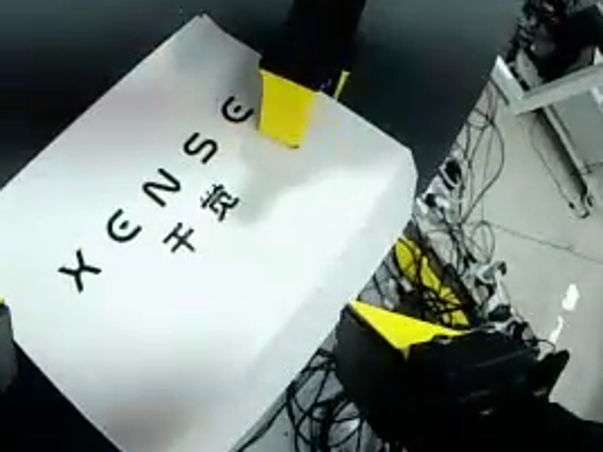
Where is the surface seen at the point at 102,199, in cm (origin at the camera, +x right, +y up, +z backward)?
(-9.0, 1.1, -20.3)

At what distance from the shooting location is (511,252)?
156.5 centimetres

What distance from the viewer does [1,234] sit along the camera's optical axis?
0.189 meters

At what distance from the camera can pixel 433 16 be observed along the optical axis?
387 mm

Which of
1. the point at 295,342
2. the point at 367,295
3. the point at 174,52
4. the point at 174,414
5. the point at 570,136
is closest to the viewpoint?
the point at 174,414

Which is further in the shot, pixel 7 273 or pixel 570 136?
pixel 570 136

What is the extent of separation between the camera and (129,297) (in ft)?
0.620

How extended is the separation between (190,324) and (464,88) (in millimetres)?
325

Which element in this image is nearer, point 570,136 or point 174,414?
point 174,414

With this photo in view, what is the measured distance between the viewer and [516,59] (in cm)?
154.0

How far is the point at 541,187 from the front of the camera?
5.489 ft

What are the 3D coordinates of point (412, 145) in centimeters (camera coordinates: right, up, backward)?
(8.8, 5.9, -36.2)

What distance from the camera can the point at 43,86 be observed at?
0.781 ft

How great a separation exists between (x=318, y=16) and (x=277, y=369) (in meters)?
0.149

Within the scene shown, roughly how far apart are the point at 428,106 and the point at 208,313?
266 millimetres

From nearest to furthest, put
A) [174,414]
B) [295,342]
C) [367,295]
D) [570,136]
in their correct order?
1. [174,414]
2. [295,342]
3. [367,295]
4. [570,136]

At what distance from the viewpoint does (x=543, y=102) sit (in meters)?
1.472

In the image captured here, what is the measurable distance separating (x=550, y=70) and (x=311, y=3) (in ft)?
5.636

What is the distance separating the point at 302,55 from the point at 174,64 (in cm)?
8.5

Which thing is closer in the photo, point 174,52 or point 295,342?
point 295,342

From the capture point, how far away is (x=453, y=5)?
1.323ft

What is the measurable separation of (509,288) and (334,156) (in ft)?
5.050

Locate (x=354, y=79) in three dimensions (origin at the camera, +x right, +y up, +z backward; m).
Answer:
(0.042, 0.105, -0.339)
